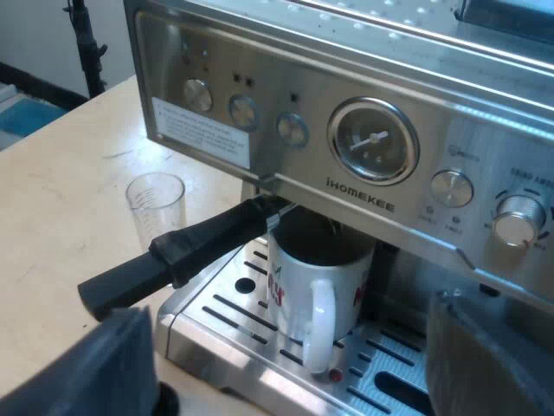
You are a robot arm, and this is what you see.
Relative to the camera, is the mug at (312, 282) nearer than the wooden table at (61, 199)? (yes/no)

Yes

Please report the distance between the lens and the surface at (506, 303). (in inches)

15.6 in

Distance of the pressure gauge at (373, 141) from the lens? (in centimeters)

25.8 cm

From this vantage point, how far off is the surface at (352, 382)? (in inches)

16.2 in

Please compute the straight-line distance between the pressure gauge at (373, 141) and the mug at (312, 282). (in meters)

0.150 m

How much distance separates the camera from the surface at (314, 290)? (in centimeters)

37.4 cm

